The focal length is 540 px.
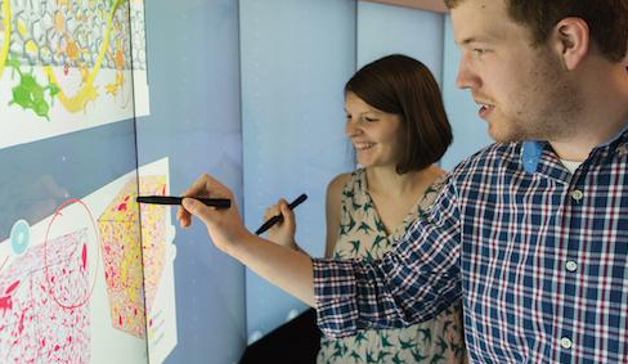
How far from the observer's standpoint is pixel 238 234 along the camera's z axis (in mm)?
1075

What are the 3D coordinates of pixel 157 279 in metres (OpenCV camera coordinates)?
(-0.41, 0.26, 1.43)

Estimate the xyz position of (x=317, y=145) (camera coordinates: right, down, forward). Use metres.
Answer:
(0.02, -0.20, 2.96)

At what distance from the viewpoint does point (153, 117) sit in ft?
4.51

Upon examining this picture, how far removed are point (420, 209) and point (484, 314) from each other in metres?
0.50

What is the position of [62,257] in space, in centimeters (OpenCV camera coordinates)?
(-42, 13, 90)

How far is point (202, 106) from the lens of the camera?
5.80ft

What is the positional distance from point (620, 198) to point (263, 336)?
7.15 feet

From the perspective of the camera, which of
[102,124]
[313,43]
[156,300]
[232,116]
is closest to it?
[102,124]

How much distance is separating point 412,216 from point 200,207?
67 cm

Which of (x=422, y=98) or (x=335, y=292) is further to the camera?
(x=422, y=98)

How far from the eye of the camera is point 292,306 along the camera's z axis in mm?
3034

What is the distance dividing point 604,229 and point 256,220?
1835mm

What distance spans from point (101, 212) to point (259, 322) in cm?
180

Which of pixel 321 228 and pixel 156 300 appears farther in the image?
pixel 321 228

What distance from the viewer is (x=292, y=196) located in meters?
2.81

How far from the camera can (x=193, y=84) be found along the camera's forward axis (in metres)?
1.67

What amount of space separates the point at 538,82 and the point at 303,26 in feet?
6.44

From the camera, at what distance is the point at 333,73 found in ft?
9.87

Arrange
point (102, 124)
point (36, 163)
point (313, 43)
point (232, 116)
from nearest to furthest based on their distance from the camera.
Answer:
point (36, 163) → point (102, 124) → point (232, 116) → point (313, 43)

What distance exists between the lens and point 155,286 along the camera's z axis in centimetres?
141

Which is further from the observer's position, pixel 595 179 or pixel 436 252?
pixel 436 252

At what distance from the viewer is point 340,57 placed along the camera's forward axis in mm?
3027
